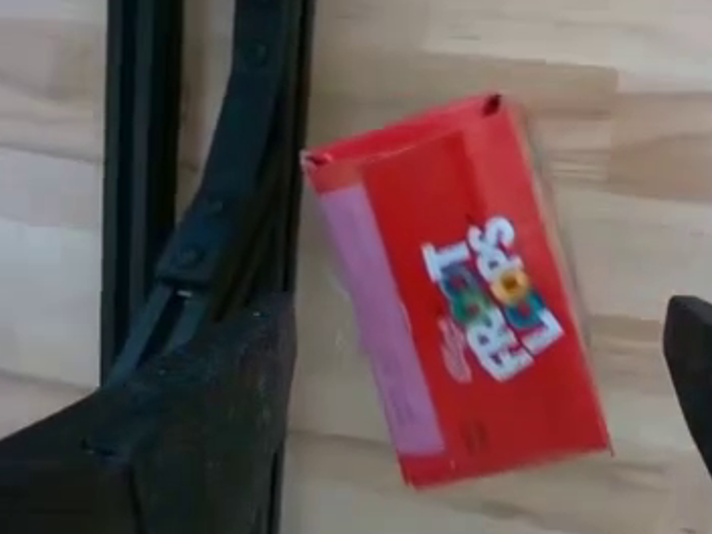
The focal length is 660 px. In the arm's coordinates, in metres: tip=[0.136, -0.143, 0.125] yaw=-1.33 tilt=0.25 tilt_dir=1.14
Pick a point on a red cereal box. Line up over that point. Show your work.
Red cereal box: pixel (468, 320)
Going straight down, the gripper lands at: (490, 299)
Offset right in the image ~ -0.004 m
Offset up in the image ~ -0.004 m
Image right, in the arm's axes = (cos(yaw), sin(yaw)) = (cos(-1.33), sin(-1.33)) = (0.238, -0.971)
Image up, in the arm's axes = (-sin(yaw), cos(yaw)) = (0.971, 0.238)
Move = offset right * image right + offset up * image up = -0.004 * (0.238, -0.971) + (-0.004) * (0.971, 0.238) = (-0.005, 0.003) m
Goal = tip + move = (0.136, -0.143) + (-0.005, 0.003) = (0.131, -0.140) m
Distance to move = sqrt((-0.005)**2 + 0.003**2) = 0.006 m
Lined up to begin with (within 0.02 m)? 0.006 < 0.02, so yes
